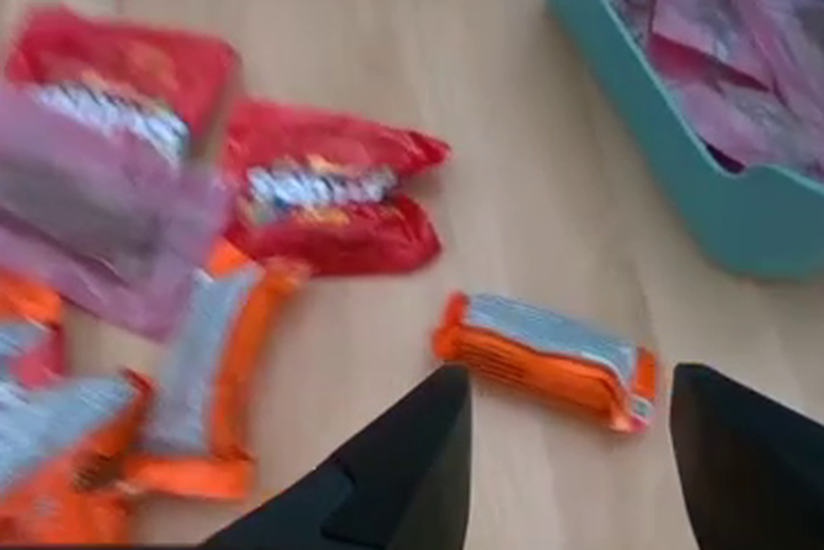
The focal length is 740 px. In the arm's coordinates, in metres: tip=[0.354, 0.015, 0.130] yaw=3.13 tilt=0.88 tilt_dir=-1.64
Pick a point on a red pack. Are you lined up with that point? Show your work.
Red pack: pixel (319, 163)
Spot straight below the gripper: (505, 540)
Offset right in the picture: about -0.069 m
Offset up in the picture: about 0.125 m
Picture right, in the arm's axes = (cos(yaw), sin(yaw)) = (cos(3.13), sin(3.13)) = (-1.000, 0.012)
Picture up, in the arm's axes = (-sin(yaw), cos(yaw)) = (-0.012, -1.000)
Move = offset right * picture right + offset up * picture up = -0.069 * (-1.000, 0.012) + 0.125 * (-0.012, -1.000) = (0.068, -0.126) m
New position = tip + move = (0.354, 0.015) + (0.068, -0.126) = (0.422, -0.111) m
Length of the move = sqrt(0.068^2 + (-0.126)^2) = 0.143 m
Lined up (within 0.02 m)? 0.143 >= 0.02, so no
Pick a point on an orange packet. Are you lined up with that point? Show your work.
Orange packet: pixel (527, 347)
Spot straight below the gripper: (505, 540)
Offset right in the picture: about 0.005 m
Offset up in the picture: about 0.055 m
Picture right, in the arm's axes = (cos(yaw), sin(yaw)) = (cos(3.13), sin(3.13)) = (-1.000, 0.012)
Picture up, in the arm's axes = (-sin(yaw), cos(yaw)) = (-0.012, -1.000)
Move = offset right * picture right + offset up * picture up = 0.005 * (-1.000, 0.012) + 0.055 * (-0.012, -1.000) = (-0.006, -0.055) m
New position = tip + move = (0.354, 0.015) + (-0.006, -0.055) = (0.348, -0.040) m
Length of the move = sqrt((-0.006)^2 + (-0.055)^2) = 0.055 m
Lined up (within 0.02 m)? 0.055 >= 0.02, so no
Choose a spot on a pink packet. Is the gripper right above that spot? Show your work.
Pink packet: pixel (124, 271)
Spot straight below the gripper: (505, 540)
Offset right in the picture: about -0.131 m
Offset up in the picture: about 0.081 m
Picture right, in the arm's axes = (cos(yaw), sin(yaw)) = (cos(3.13), sin(3.13)) = (-1.000, 0.012)
Picture up, in the arm's axes = (-sin(yaw), cos(yaw)) = (-0.012, -1.000)
Move = offset right * picture right + offset up * picture up = -0.131 * (-1.000, 0.012) + 0.081 * (-0.012, -1.000) = (0.130, -0.083) m
New position = tip + move = (0.354, 0.015) + (0.130, -0.083) = (0.484, -0.068) m
Length of the move = sqrt(0.130^2 + (-0.083)^2) = 0.154 m
Lined up (within 0.02 m)? 0.154 >= 0.02, so no
